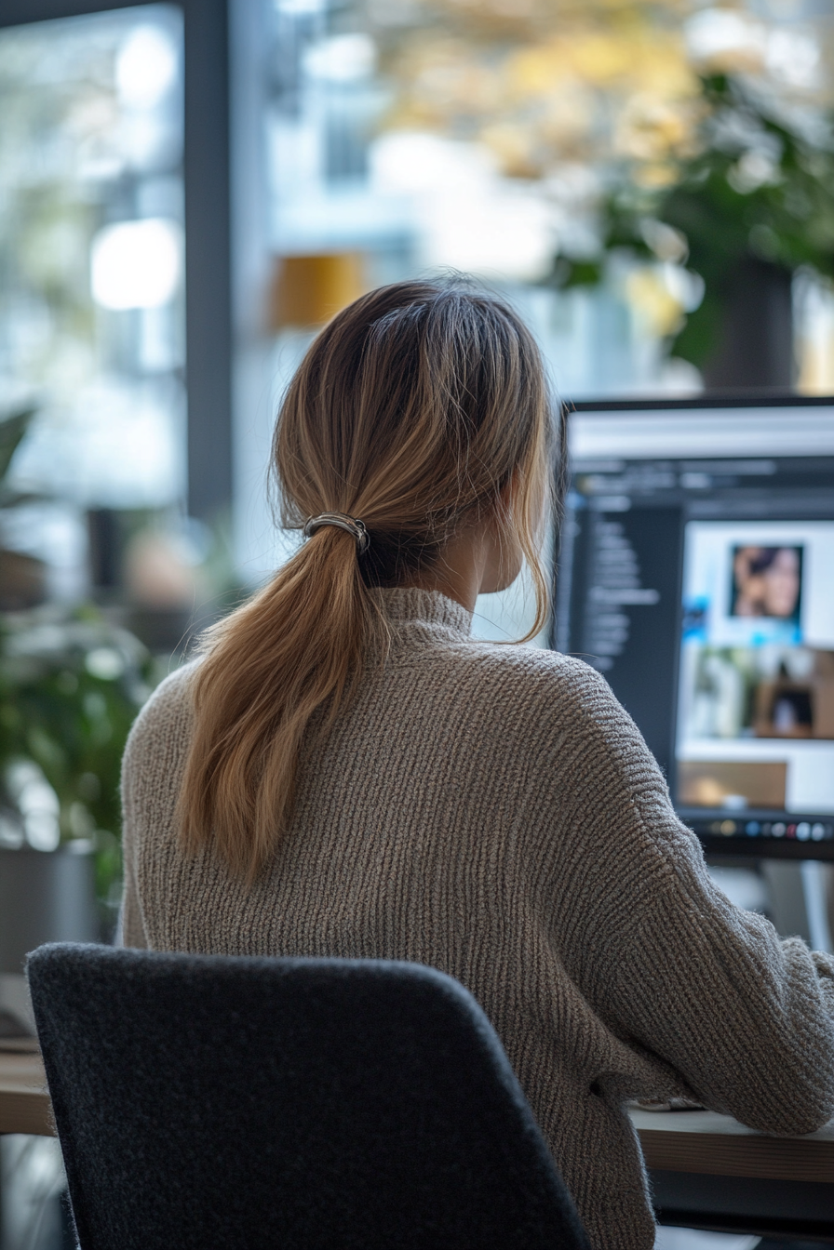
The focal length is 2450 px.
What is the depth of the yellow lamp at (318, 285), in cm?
495.7
